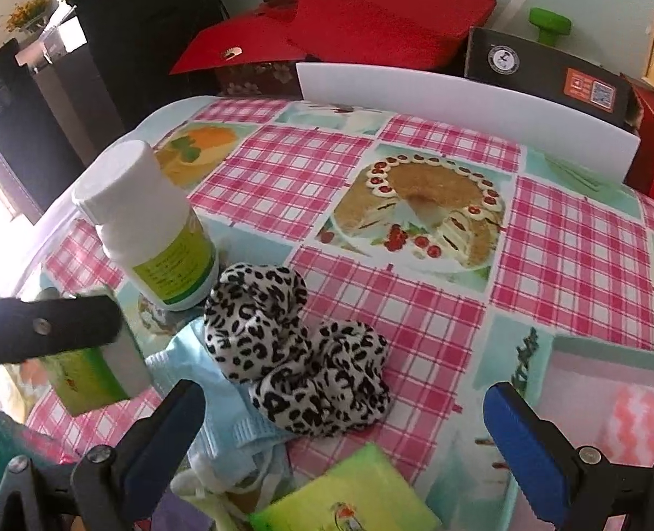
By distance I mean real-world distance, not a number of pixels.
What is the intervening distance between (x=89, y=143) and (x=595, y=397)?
0.999 metres

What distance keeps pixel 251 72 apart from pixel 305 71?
9.77 inches

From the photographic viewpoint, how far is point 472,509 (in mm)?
109

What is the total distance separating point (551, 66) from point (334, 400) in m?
0.345

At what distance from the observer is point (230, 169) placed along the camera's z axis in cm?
28.9

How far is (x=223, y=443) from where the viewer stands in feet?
0.431

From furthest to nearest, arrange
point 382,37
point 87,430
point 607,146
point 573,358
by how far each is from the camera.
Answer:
point 382,37, point 607,146, point 87,430, point 573,358

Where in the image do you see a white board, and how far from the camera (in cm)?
(467, 101), 29.6 cm

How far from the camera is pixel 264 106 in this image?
35.5 cm

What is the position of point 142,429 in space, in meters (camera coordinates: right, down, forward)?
(-0.050, 0.043, 0.073)

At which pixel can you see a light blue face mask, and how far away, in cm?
(216,402), 14.2 cm

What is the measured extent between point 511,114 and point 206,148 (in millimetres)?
313

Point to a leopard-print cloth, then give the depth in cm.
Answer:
(298, 353), 14.2 cm

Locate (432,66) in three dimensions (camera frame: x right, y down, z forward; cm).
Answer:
(10.9, -21.4, 30.0)

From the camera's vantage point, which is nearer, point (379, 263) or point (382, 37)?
point (379, 263)

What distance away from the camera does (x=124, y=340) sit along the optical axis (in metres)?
0.116

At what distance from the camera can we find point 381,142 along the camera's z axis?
27.4 centimetres

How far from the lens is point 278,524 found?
10.2 centimetres

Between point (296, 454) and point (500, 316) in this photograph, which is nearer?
point (296, 454)

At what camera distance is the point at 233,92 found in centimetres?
61.8
